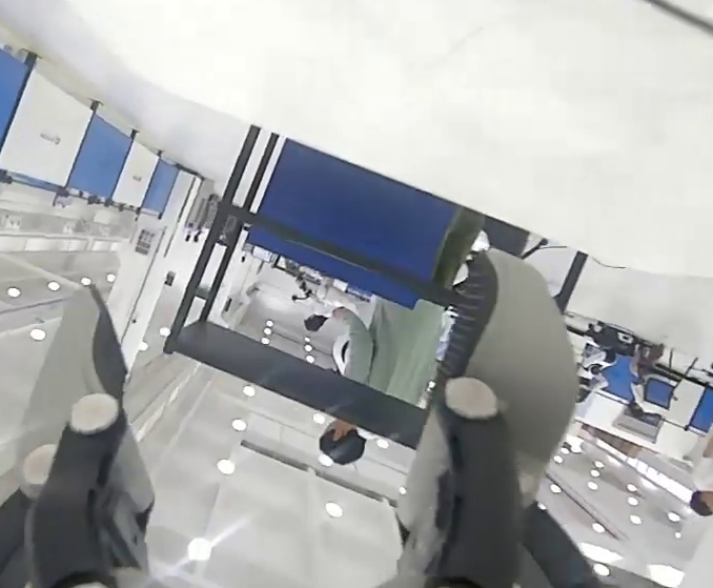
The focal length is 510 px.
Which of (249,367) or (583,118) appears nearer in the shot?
(583,118)

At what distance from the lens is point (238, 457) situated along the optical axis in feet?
19.241

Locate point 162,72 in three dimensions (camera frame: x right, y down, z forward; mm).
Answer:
(-163, -196, 414)

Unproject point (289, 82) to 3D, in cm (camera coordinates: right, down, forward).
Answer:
(-4.1, -14.4, 33.7)

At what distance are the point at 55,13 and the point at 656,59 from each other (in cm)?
319.6

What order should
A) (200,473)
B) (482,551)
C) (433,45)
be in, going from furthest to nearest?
(200,473), (433,45), (482,551)

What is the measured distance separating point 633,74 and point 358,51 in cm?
12.1

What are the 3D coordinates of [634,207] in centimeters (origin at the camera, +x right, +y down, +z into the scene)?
(17.4, -5.4, 34.9)

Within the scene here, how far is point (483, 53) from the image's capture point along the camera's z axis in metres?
0.221

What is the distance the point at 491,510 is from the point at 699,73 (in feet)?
0.588

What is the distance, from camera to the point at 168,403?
19.784ft

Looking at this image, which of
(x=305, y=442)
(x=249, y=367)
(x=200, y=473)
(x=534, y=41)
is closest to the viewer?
(x=534, y=41)

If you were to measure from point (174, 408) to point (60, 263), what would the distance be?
242.1 centimetres

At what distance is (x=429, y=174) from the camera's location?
0.445 m

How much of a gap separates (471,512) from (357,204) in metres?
1.456

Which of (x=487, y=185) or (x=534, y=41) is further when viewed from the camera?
(x=487, y=185)

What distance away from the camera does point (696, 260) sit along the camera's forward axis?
41.2cm

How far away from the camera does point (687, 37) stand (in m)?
0.171

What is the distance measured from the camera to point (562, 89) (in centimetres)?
23.0

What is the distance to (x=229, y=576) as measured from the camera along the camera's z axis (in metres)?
4.521

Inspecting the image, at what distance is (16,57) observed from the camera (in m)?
3.679

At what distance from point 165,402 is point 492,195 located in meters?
6.194

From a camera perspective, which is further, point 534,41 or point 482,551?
point 534,41
